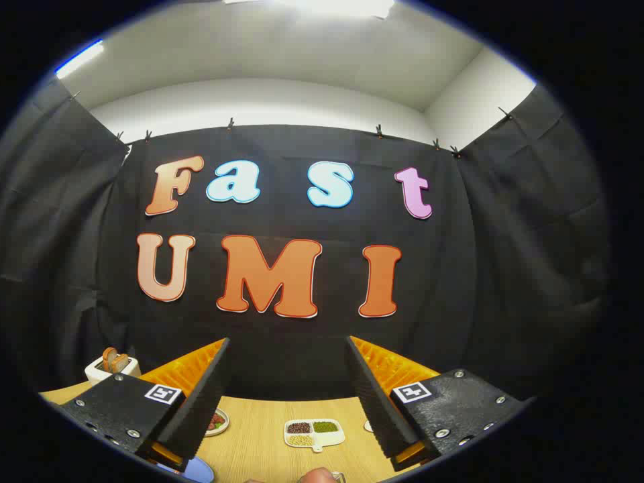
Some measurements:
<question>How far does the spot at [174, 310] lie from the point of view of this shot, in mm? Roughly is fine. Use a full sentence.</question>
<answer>The camera is separated from the spot at [174, 310] by 637 mm.</answer>
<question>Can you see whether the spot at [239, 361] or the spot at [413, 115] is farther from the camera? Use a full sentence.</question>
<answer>Comparing the spot at [413, 115] and the spot at [239, 361], the more distant object is the spot at [413, 115].</answer>
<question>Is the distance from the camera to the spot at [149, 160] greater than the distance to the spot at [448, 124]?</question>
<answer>nope</answer>
